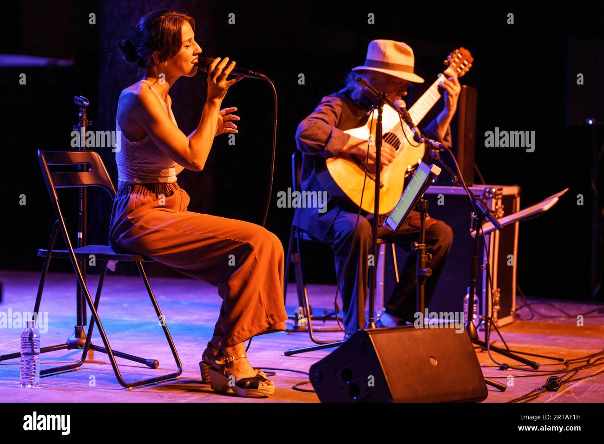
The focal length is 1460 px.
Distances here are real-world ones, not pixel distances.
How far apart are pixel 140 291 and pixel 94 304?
16.7 feet

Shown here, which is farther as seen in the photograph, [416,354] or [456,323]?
[456,323]

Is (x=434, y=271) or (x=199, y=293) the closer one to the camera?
(x=434, y=271)

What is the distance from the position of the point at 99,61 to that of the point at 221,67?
690 centimetres

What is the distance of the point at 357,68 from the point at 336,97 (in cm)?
22

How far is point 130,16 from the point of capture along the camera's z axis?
11828mm

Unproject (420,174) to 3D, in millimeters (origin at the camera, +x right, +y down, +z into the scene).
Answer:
(484, -192, 5949)

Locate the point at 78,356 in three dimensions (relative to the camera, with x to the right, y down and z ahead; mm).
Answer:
(-1065, 641, 6965)

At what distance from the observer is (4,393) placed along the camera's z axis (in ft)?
17.7

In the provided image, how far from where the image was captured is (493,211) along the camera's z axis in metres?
8.59

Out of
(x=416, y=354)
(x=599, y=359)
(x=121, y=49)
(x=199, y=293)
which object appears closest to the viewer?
(x=416, y=354)

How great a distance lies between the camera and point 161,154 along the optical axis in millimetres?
5832

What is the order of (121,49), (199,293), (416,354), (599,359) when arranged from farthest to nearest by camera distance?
(199,293) → (599,359) → (121,49) → (416,354)

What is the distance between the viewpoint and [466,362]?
505cm

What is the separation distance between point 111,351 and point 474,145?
4.59m

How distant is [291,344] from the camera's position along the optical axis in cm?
770

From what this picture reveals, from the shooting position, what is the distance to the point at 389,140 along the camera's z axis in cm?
776

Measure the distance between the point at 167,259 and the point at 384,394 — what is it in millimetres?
1429

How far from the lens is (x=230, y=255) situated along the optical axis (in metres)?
5.55

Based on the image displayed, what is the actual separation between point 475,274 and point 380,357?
2.35 m

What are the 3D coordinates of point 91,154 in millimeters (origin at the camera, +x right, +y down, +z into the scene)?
(-935, -299, 6496)

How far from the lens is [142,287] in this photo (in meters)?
11.5
